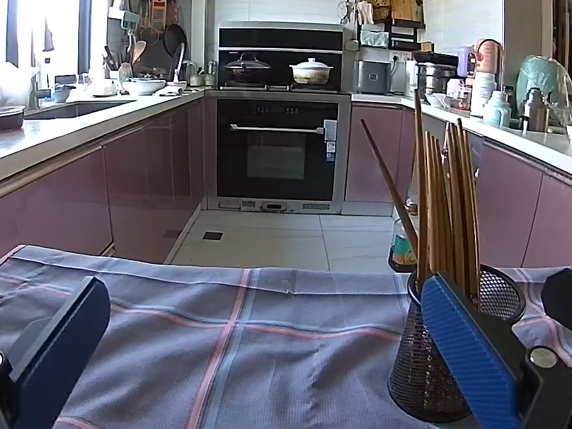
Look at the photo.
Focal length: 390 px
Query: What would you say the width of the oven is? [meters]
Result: about 0.84 m
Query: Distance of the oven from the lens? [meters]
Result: about 2.42 m
